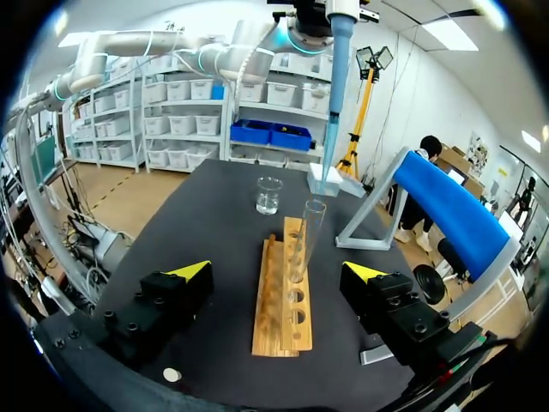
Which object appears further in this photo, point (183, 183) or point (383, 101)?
point (383, 101)

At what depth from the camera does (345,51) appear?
0.087 metres

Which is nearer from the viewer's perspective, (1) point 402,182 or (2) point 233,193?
(1) point 402,182

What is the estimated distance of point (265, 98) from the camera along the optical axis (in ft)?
5.572

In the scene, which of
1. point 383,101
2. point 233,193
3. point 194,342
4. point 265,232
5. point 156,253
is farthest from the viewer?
point 383,101

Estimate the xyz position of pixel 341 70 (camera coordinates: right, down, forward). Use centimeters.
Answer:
(4.4, -9.0, 9.7)

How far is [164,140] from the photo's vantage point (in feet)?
6.762

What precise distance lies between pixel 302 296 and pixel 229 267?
16.7cm

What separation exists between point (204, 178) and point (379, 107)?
2.464m

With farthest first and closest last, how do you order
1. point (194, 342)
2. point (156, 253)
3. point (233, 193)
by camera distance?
1. point (233, 193)
2. point (156, 253)
3. point (194, 342)

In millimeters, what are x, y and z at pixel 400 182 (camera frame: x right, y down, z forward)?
(232, -34, 286)

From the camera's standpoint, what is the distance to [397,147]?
7.376 feet

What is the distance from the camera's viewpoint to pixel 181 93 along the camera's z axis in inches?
60.80

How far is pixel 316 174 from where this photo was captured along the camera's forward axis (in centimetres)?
59.9

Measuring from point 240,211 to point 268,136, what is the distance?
57.29 inches

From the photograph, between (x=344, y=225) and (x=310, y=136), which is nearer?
(x=344, y=225)

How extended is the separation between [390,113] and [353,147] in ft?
3.385

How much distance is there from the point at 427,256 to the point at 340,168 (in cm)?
148.5

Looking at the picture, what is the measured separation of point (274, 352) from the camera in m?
0.189

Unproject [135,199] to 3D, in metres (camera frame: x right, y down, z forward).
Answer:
(-1.553, -0.008, 1.533)

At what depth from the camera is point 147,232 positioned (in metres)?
0.345

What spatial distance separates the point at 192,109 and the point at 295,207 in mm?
2247

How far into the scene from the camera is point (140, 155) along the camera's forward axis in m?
2.032
